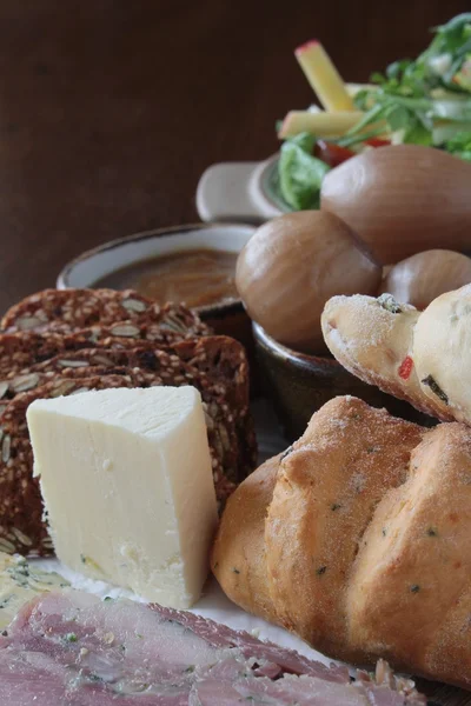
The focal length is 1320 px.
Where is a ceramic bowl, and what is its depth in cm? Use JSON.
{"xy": [167, 246], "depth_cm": 55.3}
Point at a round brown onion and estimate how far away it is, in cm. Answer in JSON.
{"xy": [302, 274], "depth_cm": 43.2}
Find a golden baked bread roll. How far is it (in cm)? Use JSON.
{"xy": [390, 348], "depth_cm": 37.1}
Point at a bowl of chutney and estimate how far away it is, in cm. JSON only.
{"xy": [172, 270], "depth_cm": 54.0}
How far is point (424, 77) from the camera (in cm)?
68.5
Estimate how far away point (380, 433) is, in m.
0.38
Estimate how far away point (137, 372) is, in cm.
43.1
